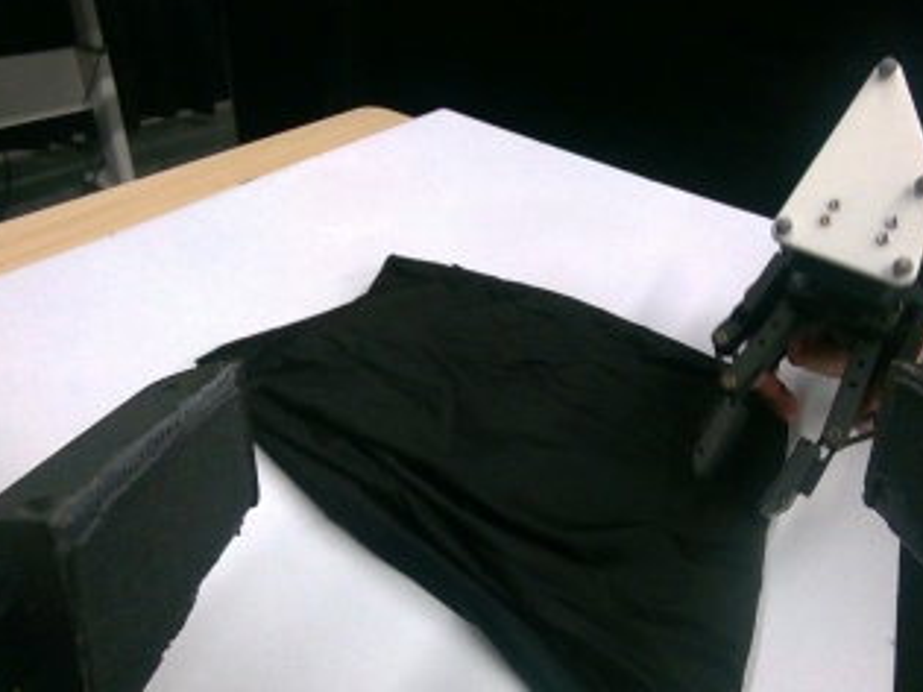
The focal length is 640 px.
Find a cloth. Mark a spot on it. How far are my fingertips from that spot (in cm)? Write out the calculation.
Where the fingertips would meet: at (561, 376), depth ≈ 11.2 cm
Cloth: at (499, 414), depth ≈ 32.5 cm
Ahead = object depth - fingertip depth = 32.5 - 11.2 = 21.3 cm
Right of the fingertips ≈ -1.1 cm
Down from the fingertips ≈ 3.2 cm
Total distance = √(ahead² + right² + down²) = √(21.3² + (-1.1)² + 3.2²) = 21.6 cm
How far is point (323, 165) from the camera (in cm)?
55.5
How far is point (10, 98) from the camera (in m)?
1.47
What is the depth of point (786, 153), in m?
0.91
